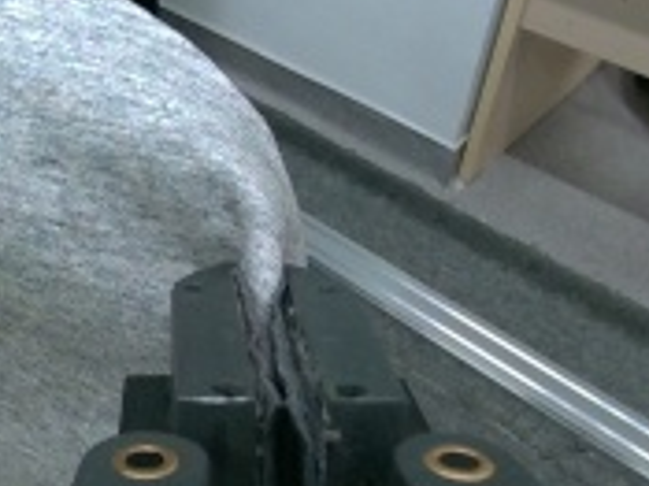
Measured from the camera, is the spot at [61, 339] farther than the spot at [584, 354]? no
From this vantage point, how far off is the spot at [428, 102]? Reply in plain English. Somewhere near 150 centimetres.
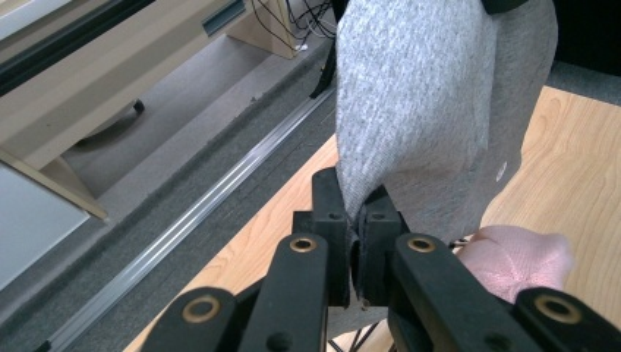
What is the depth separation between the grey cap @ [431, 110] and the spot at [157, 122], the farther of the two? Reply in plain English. About 147 centimetres.
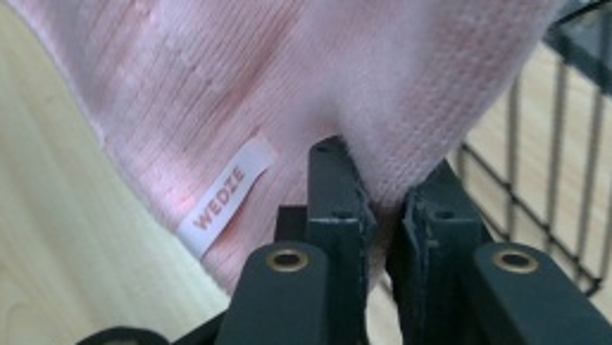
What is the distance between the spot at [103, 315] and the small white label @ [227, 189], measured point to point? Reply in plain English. About 20 centimetres, straight-line.
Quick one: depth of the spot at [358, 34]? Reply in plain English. Roughly 10 centimetres from the viewpoint.
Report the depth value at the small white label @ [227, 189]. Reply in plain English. Estimated at 15 centimetres.
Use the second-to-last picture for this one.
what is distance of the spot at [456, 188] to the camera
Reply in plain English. About 17 centimetres from the camera.
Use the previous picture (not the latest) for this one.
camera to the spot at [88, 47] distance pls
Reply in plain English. I'd estimate 99 centimetres.
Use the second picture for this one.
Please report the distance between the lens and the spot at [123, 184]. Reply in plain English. Approximately 137 centimetres.
